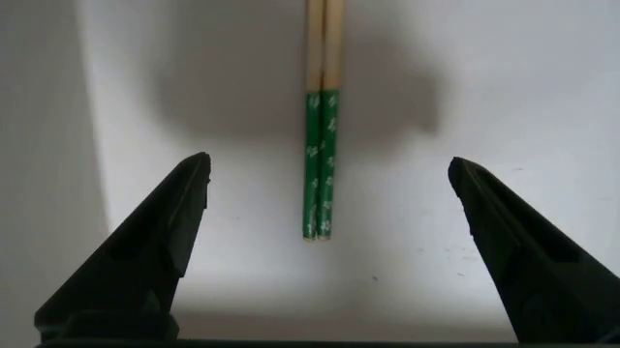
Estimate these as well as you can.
1. Estimate the distance from the camera to the surface at (550, 296). (in centimeters) Just the number.
7.1
2. Seen from the camera, which is farther off, the surface at (220, 125) or the surface at (490, 333)?
surface at (490, 333)
3. Is the surface at (350, 94) nearer to the point the photo was taken from than the surface at (541, 293)? Return a boolean.
False
4. Need depth of the surface at (449, 196) from the camera. (in centimeters) Just the number.
16.4
